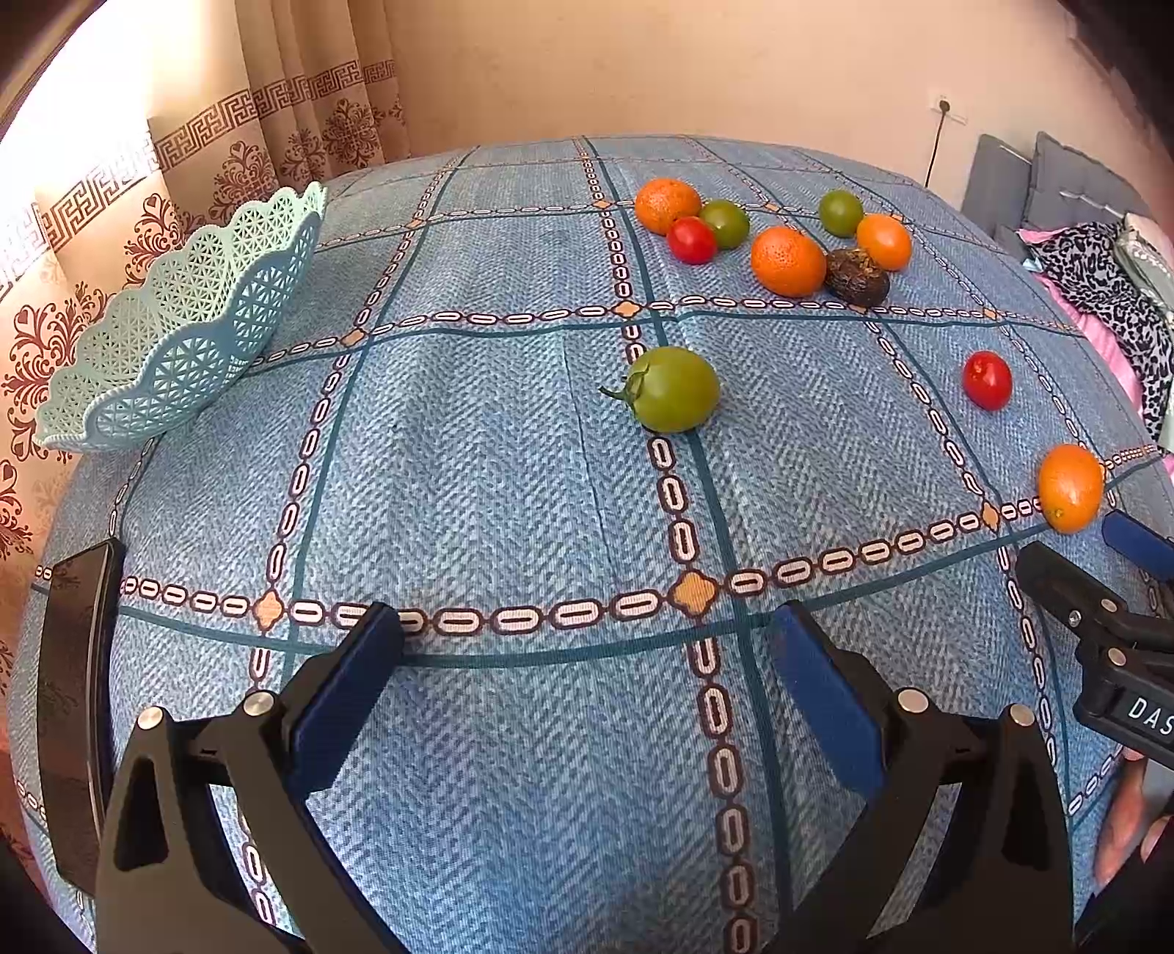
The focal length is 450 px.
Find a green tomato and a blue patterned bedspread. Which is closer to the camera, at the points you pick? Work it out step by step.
Green tomato: at (670, 389), depth ≈ 13.2 cm
Blue patterned bedspread: at (585, 763), depth ≈ 9.2 cm
Compare the depths: 9.2 < 13.2
Closer: blue patterned bedspread
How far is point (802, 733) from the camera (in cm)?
9.1
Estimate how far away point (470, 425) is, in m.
0.15
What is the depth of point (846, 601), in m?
0.11
